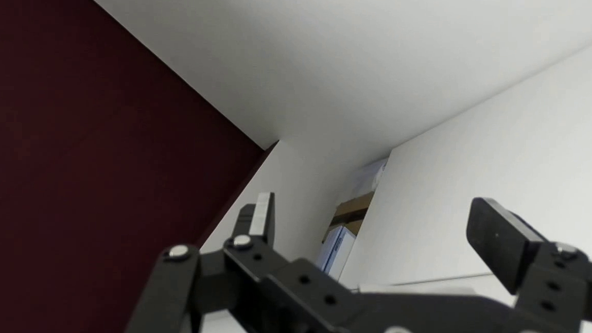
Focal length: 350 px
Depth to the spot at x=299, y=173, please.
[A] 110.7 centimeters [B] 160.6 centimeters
[B]
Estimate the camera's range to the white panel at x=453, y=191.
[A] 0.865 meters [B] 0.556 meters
[A]
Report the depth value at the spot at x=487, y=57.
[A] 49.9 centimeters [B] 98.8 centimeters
[B]
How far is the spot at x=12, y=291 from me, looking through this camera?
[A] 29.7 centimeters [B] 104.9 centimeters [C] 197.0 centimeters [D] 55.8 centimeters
[B]
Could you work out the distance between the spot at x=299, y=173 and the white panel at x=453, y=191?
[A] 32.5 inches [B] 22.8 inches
[A]
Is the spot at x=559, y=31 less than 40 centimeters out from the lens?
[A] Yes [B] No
[B]
